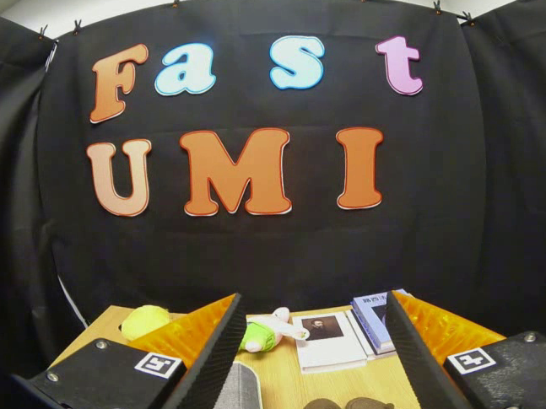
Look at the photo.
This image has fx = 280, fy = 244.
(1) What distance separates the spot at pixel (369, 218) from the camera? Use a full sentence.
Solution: The camera is separated from the spot at pixel (369, 218) by 35.8 in.
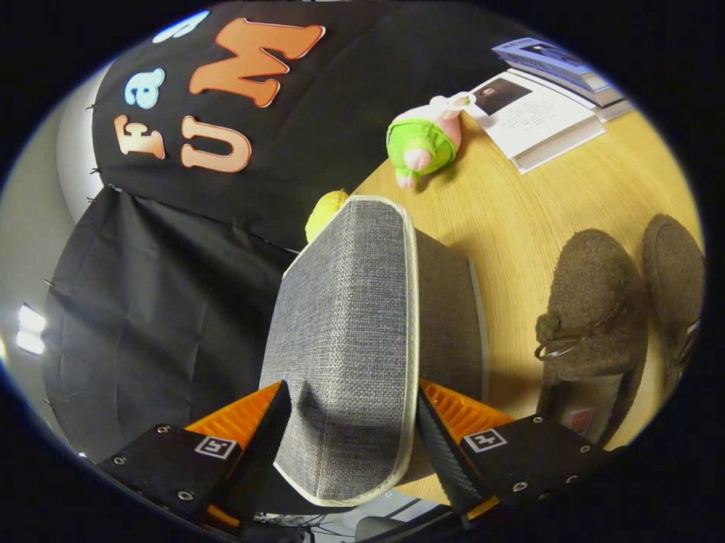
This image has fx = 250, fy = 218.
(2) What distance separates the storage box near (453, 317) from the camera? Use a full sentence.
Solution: The camera is separated from the storage box near (453, 317) by 8.0 in.
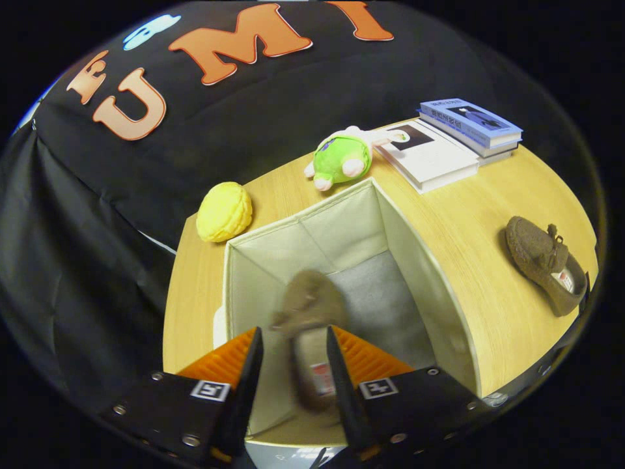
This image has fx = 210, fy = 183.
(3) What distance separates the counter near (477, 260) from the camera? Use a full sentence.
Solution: The camera is separated from the counter near (477, 260) by 9.9 in.
